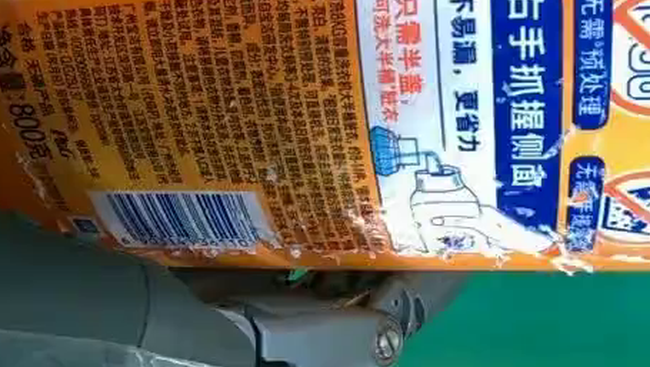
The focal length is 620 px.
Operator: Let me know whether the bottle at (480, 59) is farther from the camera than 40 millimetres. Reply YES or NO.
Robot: YES
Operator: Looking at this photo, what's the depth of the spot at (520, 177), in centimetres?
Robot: I'd say 10.0 centimetres.
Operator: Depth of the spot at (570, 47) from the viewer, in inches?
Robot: 3.4 inches, roughly.
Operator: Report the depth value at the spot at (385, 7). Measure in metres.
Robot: Somewhere near 0.089 metres.
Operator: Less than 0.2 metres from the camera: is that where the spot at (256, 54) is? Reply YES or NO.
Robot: YES
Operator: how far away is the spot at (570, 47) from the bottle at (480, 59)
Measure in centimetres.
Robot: Roughly 1.3 centimetres in a straight line.
